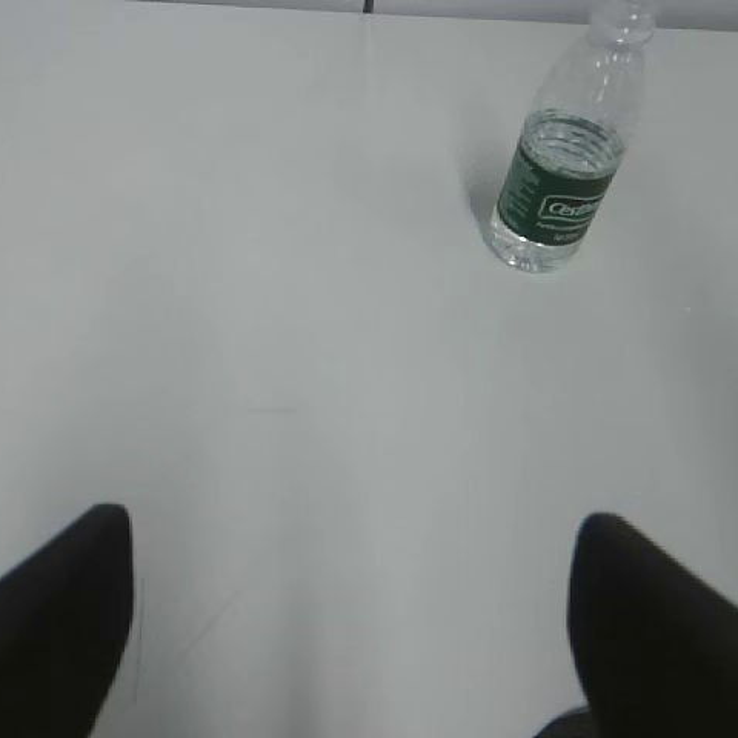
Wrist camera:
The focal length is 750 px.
left/right + up/down from the gripper's centerline to the bottle seen at column 580, row 123
Answer in inches. Digits only. Count left and down as positive.
-4.9, -1.4
Please report the distance between the lens and the bottle seen at column 580, row 123. Answer in inches. Digits only.
16.4
